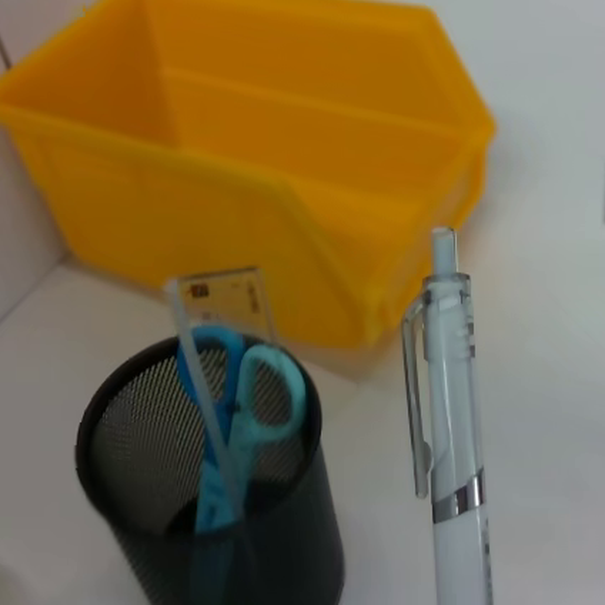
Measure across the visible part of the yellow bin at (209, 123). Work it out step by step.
Actual span ≈ 24.1 cm
Opposite edges: (4, 124), (481, 191)
Span in the image = √((481 - 4)² + (191 - 124)²) = 482 px
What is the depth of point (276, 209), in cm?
36.1
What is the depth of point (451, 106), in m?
0.437
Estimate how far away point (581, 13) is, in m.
0.611
